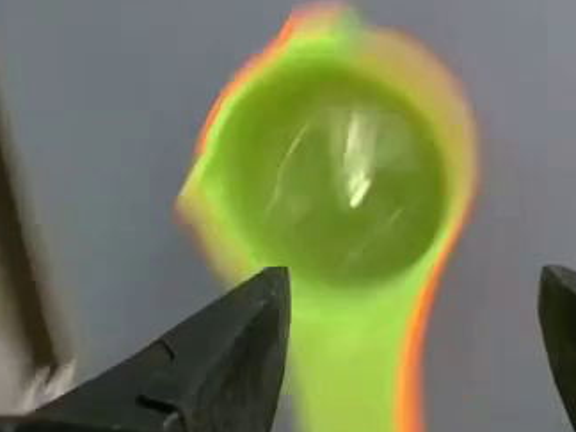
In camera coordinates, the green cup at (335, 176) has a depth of 187 mm.
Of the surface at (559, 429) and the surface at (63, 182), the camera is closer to the surface at (559, 429).
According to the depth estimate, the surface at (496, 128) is 214 mm from the camera.
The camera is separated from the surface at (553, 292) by 94 mm.
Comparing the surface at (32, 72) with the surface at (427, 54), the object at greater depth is the surface at (32, 72).
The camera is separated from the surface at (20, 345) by 265 mm.
